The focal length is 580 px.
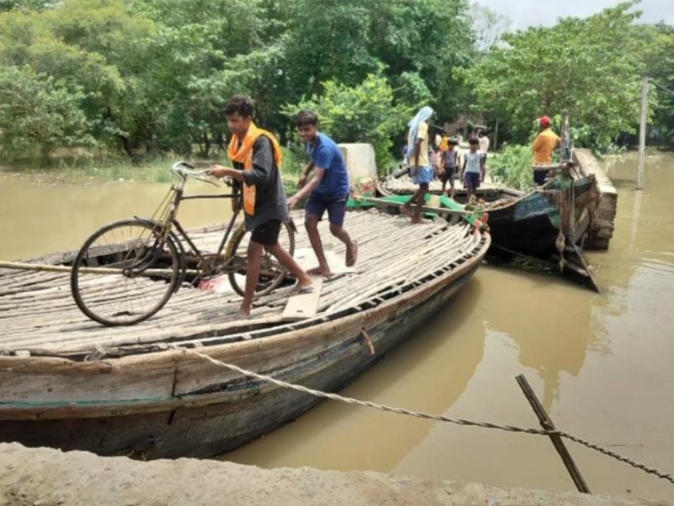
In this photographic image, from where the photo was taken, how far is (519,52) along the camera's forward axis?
13808mm

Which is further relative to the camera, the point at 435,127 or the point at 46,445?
the point at 435,127

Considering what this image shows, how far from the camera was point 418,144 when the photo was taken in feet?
21.1

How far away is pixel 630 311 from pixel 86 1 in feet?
40.2

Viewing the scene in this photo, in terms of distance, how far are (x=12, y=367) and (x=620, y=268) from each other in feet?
23.2

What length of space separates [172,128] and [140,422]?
15.4 m

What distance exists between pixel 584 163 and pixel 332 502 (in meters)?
8.18

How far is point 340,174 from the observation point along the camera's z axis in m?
4.38

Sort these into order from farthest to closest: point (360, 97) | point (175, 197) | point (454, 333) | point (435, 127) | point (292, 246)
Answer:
point (360, 97) → point (435, 127) → point (454, 333) → point (292, 246) → point (175, 197)

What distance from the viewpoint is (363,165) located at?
12.4 meters

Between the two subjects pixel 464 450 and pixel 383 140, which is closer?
pixel 464 450

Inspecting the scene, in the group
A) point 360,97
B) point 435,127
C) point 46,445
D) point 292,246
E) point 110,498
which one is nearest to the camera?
point 110,498

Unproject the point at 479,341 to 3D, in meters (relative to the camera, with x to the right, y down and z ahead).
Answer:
(1.36, 0.84, 5.46)

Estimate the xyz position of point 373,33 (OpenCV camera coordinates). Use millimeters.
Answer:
(1094, -6545, 17332)

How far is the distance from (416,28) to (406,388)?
15.4 m

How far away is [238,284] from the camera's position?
4188 mm

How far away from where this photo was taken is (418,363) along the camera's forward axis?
4898mm

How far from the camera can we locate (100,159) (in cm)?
1592

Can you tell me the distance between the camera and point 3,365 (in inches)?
97.4

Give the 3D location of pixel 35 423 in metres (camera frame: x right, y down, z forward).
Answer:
(-1.33, 0.76, 2.68)

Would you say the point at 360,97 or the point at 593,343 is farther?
the point at 360,97

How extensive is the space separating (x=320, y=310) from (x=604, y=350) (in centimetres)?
287

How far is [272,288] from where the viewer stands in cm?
417
